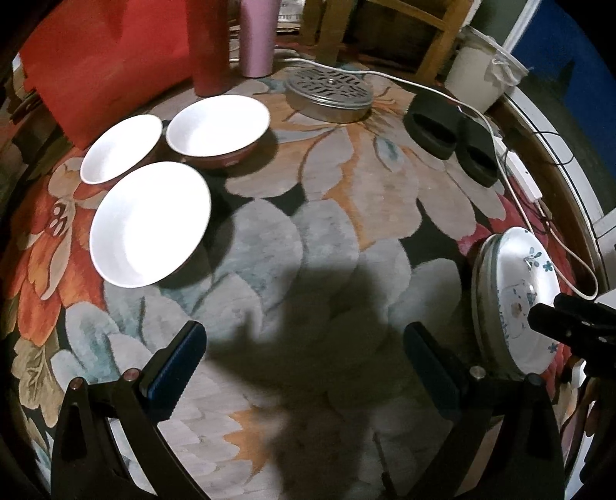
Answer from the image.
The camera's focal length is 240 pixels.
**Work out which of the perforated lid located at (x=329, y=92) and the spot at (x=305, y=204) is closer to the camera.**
the spot at (x=305, y=204)

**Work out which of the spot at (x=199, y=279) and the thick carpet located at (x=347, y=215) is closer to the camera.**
the spot at (x=199, y=279)

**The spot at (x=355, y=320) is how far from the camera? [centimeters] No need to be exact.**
20 centimeters

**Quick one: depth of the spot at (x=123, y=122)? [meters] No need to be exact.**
0.19 meters

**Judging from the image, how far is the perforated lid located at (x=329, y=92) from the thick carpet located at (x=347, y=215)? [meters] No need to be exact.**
0.19 meters

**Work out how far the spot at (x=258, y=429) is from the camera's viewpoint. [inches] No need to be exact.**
6 inches

